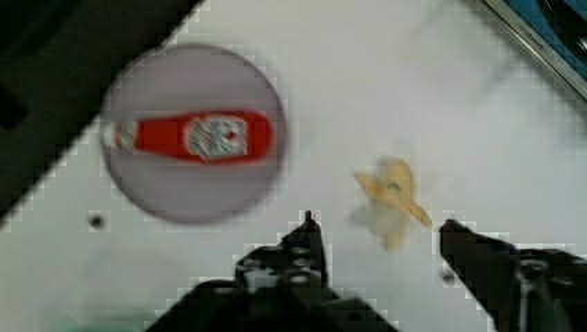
Camera distance of the banana? If it isn't there, say NOT_FOUND.

about 58.9 cm

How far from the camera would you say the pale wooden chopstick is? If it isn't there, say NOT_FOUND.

NOT_FOUND

